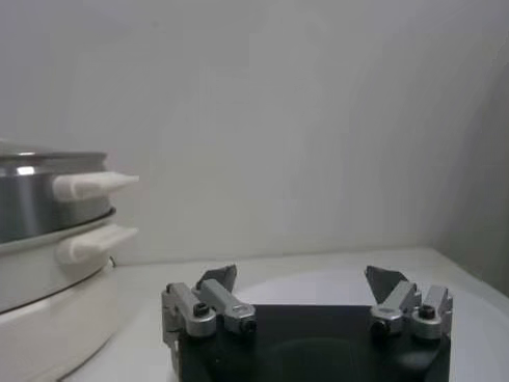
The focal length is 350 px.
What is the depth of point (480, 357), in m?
0.308
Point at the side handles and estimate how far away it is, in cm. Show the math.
Pixel: (96, 185)
Edge pixels: (53, 189), (133, 183)
Apparent size = sqrt((133 - 53)^2 + (189 - 183)^2) = 80 px
True size ≈ 7.6 cm
Depth = focal length * true size / apparent size = 350 * 7.6 / 80 = 33.2 cm
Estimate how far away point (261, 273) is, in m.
0.577
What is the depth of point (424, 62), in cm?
62.8
